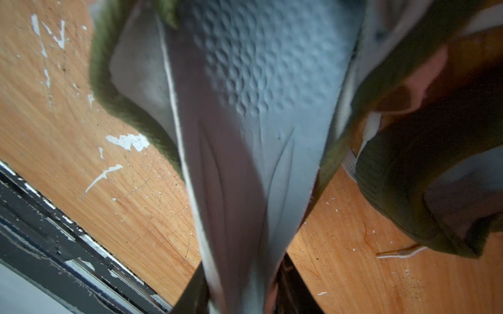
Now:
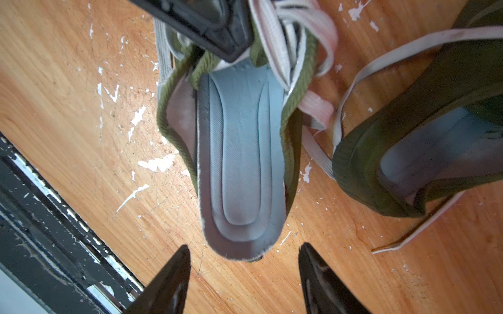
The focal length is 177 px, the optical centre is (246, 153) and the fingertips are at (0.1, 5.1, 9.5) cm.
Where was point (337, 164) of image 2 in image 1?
[366, 167]
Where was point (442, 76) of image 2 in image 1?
out of view
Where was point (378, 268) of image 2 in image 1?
[378, 270]
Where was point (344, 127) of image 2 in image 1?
[384, 116]
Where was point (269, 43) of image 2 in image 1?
out of view
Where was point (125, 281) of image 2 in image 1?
[105, 259]
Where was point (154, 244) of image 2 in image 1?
[133, 229]
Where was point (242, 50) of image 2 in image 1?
out of view
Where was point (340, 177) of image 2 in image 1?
[366, 184]
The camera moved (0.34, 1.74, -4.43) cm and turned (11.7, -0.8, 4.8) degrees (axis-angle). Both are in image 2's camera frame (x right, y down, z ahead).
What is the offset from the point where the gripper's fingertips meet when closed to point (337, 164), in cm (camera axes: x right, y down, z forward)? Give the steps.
Match in image 1: (366, 167)
Lens distortion: small
Corrected for the turn = (366, 167) rotated by (-11.7, 0.8, -4.8) degrees = (376, 194)
Parallax in x = 376 - 337 = 39 px
Pixels from centre = 376 - 246 = 130 px
Depth = (focal length × move right - pixels from centre × move ahead) / parallax = (177 × 0.34 - 130 × (-4.43)) / 39 = (60.18 - (-575.9)) / 39 = 636.08 / 39 = 16.3 cm
Right of the camera = (x - centre x) × depth / focal length = (337 - 246) × 16.3 / 177 = 8.4 cm
Down from the camera = (y - centre y) × depth / focal length = (164 - 153) × 16.3 / 177 = 1.0 cm
From the fingertips = (right, down, depth) - fingertips = (8.4, 1.0, 16.3) - (0.1, 5.1, 9.5) = (8.3, -4.1, 6.8) cm
Is that point where the fingertips would close? no
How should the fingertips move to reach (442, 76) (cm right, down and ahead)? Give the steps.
Match in image 1: out of view, so can't triangulate
Depth ≈ 12.0 cm
Right of the camera ≈ 13.4 cm
Down from the camera ≈ -4.8 cm
From the fingertips = (right, down, depth) - fingertips = (13.4, -4.8, 12.0) - (0.1, 5.1, 9.5) = (13.3, -9.9, 2.5) cm
Is that point where the fingertips would close? no
